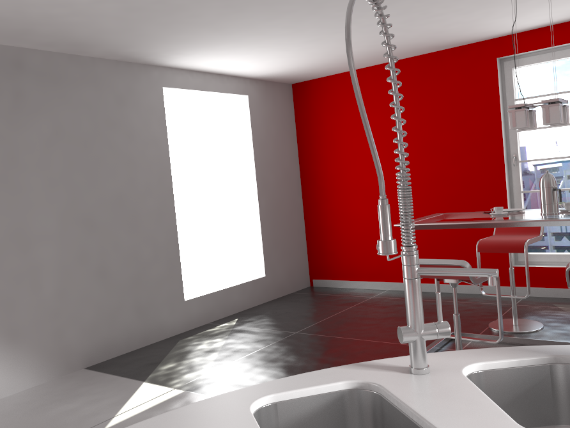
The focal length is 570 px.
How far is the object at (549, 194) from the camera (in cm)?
370.3
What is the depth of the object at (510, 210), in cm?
413.8
